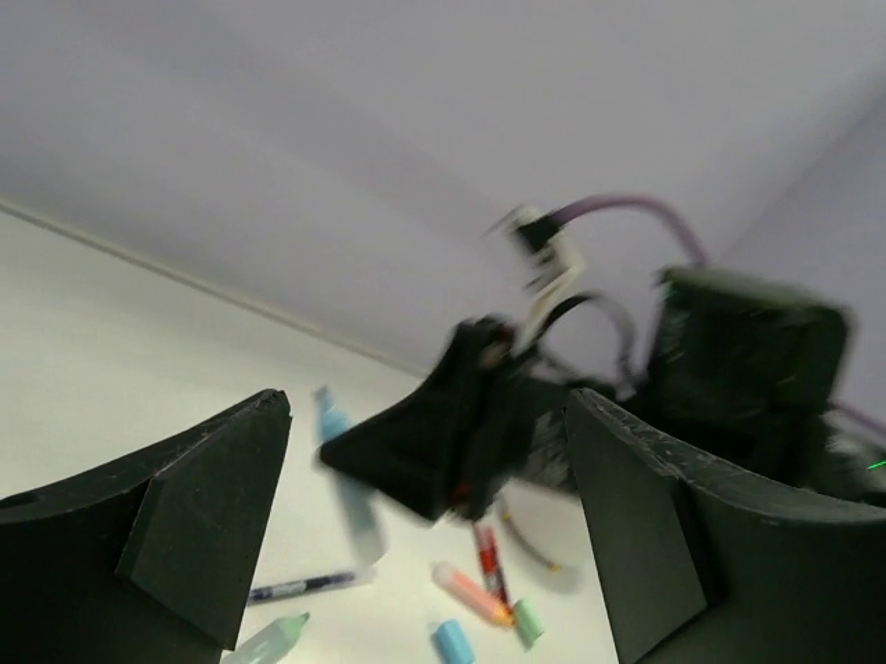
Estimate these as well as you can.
The distance separating the blue cap at (450, 642) from the fingertips is 16.9 in.
The distance separating the blue marker at (355, 497) from the fingertips is 6.9 in.
